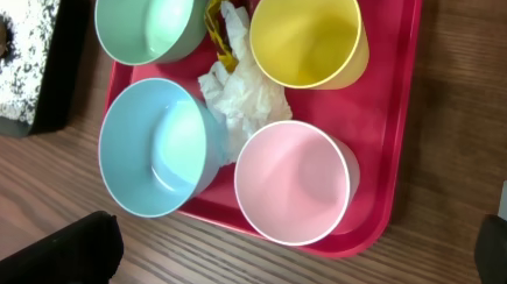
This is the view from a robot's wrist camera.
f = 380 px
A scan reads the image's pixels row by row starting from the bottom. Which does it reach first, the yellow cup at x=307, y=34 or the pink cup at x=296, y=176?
the pink cup
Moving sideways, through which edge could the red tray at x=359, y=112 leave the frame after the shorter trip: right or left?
right
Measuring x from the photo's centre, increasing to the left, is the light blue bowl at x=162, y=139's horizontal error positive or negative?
positive
